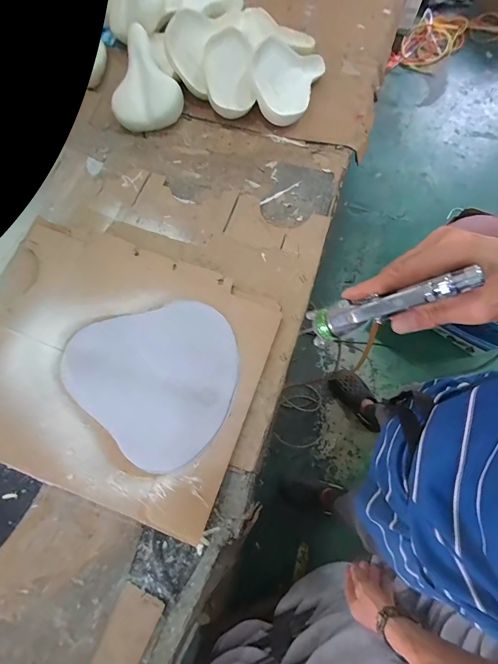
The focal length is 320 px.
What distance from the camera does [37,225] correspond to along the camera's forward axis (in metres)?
0.752

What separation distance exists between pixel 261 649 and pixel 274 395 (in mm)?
786

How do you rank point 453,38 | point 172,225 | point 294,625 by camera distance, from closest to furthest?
point 172,225
point 294,625
point 453,38

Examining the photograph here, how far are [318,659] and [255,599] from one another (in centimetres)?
52.8

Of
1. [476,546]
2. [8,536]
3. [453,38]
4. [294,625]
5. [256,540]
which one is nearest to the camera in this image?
[476,546]

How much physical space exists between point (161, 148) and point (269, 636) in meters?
1.447

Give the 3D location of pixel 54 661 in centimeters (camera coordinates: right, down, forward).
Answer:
(-33.5, 56.6, 55.4)

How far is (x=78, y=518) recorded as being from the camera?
2.043 ft

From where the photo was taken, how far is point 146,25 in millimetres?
984

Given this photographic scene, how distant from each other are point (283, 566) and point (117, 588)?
2.785 feet

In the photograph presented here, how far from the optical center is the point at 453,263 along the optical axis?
23.9cm

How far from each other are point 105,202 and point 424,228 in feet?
4.931

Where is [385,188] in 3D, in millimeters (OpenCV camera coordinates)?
(728, -763, 1713)

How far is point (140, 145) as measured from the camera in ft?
2.972

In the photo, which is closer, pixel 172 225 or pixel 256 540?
pixel 172 225

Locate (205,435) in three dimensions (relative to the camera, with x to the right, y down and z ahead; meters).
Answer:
(-0.087, 0.210, 0.650)

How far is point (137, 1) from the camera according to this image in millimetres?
947

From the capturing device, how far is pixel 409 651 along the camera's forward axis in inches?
16.74

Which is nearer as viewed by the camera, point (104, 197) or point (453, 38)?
point (104, 197)

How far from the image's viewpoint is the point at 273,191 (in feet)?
2.815

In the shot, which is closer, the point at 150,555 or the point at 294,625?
the point at 150,555

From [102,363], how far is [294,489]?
3.182 feet

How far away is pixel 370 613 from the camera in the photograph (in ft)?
1.660
